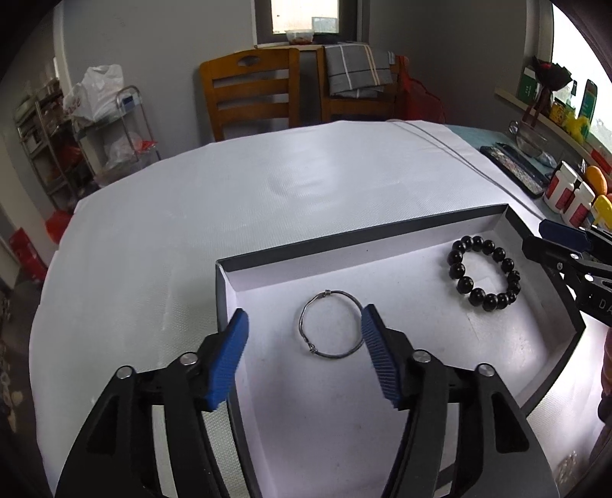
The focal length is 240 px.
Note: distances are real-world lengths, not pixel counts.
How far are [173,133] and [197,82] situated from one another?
0.877ft

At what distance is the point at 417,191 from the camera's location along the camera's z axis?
255 millimetres

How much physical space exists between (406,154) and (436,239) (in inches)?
7.44

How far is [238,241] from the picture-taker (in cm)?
21.1

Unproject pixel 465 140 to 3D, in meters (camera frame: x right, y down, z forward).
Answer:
(0.344, -0.245, 0.380)

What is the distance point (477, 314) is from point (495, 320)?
2.1 centimetres

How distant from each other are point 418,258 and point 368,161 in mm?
168

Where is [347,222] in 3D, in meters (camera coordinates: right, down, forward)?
(0.040, -0.030, 0.223)

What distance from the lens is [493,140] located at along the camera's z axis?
41.4 centimetres

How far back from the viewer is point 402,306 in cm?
16.3

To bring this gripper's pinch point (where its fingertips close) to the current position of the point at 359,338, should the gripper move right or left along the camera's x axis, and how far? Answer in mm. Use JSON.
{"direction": "right", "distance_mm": 36}

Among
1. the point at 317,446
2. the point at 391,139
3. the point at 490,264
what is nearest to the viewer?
the point at 317,446

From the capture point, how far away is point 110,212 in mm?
254

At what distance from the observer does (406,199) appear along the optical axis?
9.65 inches

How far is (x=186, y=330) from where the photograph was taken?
157mm

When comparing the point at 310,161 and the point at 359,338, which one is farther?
the point at 310,161

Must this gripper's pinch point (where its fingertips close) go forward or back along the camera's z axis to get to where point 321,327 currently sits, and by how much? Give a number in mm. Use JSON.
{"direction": "forward", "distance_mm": 26}

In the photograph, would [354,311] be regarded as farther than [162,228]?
No

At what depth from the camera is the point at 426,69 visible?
0.785 meters

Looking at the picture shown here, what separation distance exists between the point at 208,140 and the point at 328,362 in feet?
3.781

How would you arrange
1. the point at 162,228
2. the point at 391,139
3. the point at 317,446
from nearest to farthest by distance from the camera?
the point at 317,446
the point at 162,228
the point at 391,139

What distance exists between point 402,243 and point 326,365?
112mm

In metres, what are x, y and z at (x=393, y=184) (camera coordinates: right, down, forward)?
(0.104, -0.082, 0.262)

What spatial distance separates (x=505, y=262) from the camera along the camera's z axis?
0.172m

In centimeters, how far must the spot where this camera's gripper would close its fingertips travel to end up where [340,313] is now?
4.1

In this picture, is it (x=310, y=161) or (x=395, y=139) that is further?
(x=395, y=139)

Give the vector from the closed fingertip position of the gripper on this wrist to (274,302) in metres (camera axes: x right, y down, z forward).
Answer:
(-0.023, 0.001, 0.039)
